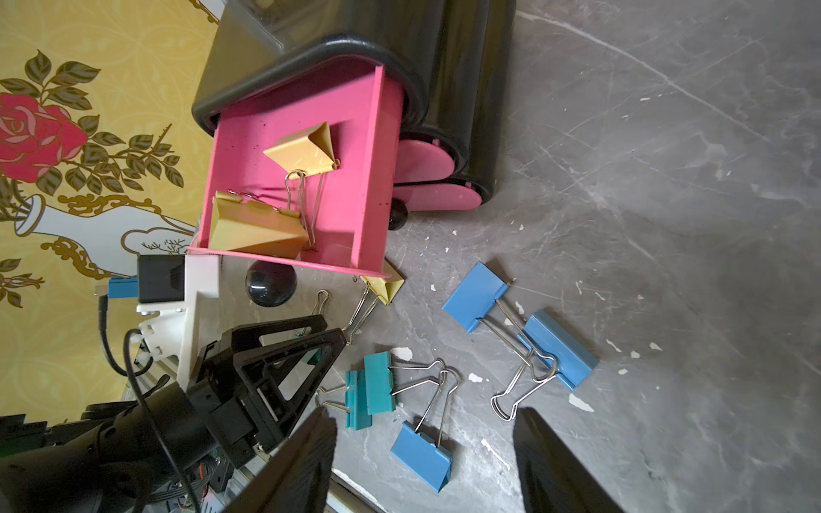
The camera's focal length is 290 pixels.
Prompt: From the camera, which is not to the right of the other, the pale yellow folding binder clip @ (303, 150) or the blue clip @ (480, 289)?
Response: the pale yellow folding binder clip

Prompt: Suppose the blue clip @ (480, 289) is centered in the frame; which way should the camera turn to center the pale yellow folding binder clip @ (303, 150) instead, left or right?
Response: left

